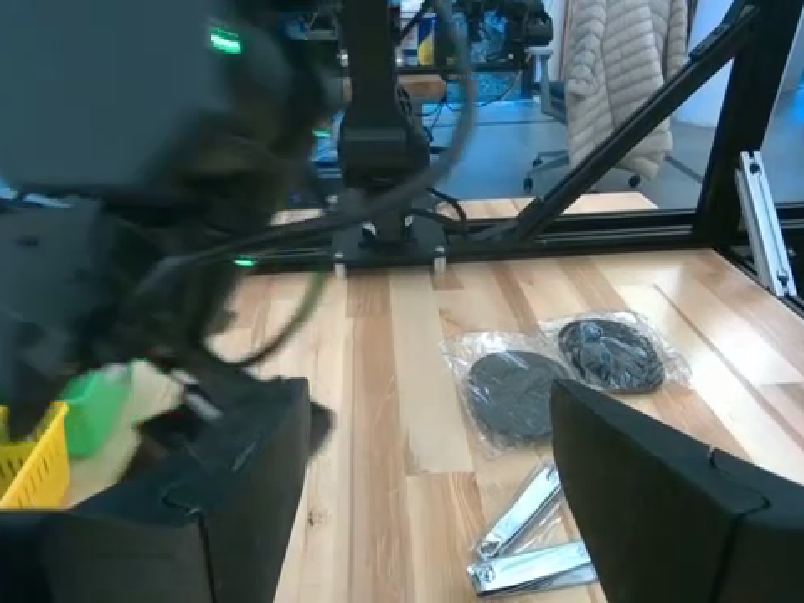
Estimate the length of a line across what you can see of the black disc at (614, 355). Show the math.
Actual span ≈ 7.4 cm
Endpoints: (562, 350), (661, 361)
Apparent span = sqrt((661 - 562)^2 + (361 - 350)^2) = 100 px
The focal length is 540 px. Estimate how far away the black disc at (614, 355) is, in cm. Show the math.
Depth = focal length * actual span / apparent span = 540 * 7.4 / 100 = 40.0 cm
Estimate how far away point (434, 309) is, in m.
0.518
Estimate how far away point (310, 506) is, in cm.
32.7
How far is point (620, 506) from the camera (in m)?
0.080
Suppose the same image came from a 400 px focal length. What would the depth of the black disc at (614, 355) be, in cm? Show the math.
Depth = focal length * actual span / apparent span = 400 * 7.4 / 100 = 29.6 cm
